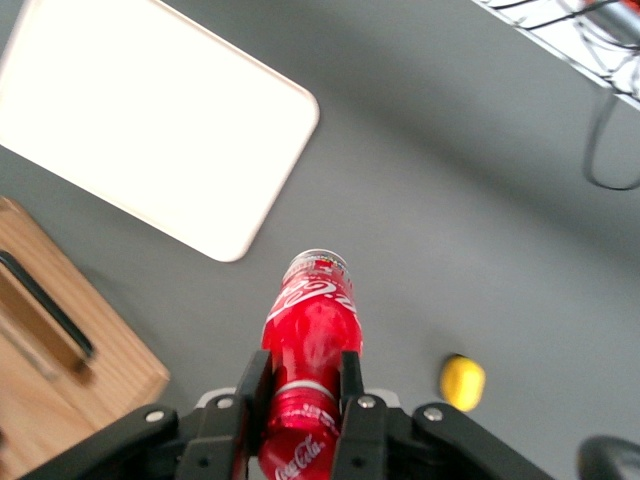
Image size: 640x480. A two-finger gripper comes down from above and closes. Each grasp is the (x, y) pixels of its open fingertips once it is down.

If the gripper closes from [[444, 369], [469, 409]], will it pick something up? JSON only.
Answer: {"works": false, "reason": "slips"}

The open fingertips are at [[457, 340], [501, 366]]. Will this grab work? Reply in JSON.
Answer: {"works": false, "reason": "misses"}

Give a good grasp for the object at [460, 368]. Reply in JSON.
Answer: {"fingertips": [[439, 374], [482, 382]]}

